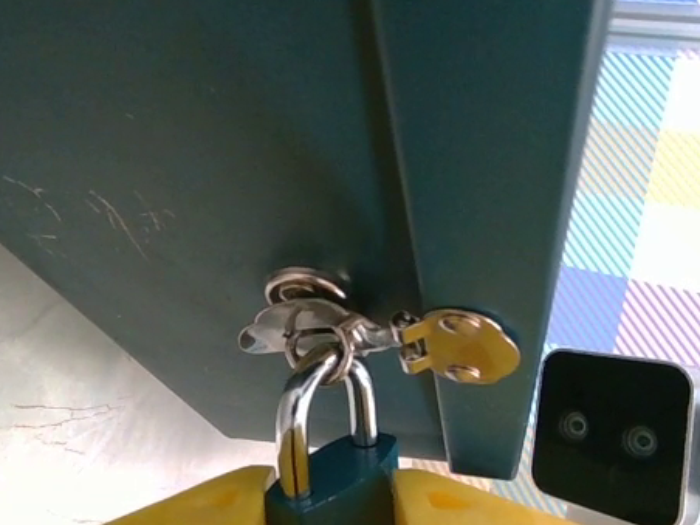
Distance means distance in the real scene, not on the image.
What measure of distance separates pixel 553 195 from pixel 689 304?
0.67m

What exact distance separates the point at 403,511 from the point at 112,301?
6.9cm

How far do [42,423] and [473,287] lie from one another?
107 mm

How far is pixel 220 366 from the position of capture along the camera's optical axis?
0.13 metres

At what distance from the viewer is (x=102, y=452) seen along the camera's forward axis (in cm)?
15.4

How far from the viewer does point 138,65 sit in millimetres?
59

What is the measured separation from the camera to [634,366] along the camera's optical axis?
0.16 m

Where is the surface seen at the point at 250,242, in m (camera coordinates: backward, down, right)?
(-0.082, -0.003, -0.013)

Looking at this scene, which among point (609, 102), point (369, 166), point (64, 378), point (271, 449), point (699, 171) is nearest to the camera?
point (369, 166)

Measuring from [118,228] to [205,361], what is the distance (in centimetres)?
4.8

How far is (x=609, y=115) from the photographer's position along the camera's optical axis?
717 mm

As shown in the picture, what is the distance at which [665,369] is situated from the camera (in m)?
0.15

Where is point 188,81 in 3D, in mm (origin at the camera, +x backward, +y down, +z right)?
(-60, -18, -16)

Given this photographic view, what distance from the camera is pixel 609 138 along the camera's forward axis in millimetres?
710

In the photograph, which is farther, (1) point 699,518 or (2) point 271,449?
(2) point 271,449

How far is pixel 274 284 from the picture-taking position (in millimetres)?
85

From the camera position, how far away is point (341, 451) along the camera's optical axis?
3.51 inches

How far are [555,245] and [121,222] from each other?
0.06 meters

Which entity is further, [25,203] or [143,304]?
[143,304]

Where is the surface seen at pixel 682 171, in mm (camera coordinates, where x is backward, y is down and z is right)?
(-678, -100, 365)

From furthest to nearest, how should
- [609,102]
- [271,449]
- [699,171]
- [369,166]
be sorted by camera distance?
[609,102], [699,171], [271,449], [369,166]

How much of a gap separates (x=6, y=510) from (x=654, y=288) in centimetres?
65.9

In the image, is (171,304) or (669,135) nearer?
(171,304)
